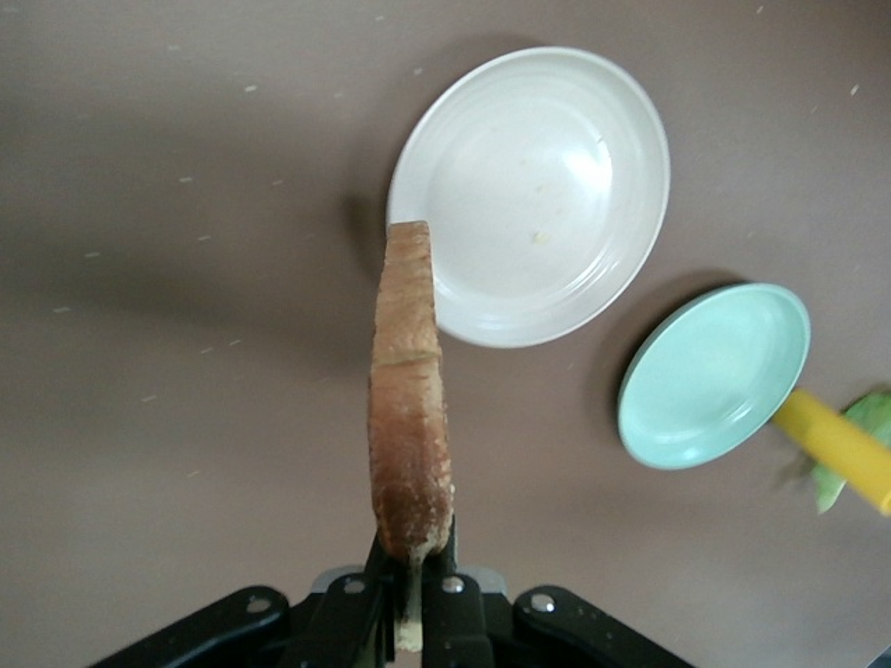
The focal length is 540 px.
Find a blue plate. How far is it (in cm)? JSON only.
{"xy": [716, 369], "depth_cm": 52.3}
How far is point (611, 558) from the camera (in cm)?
63.6
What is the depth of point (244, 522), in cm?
44.6
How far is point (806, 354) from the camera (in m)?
0.56
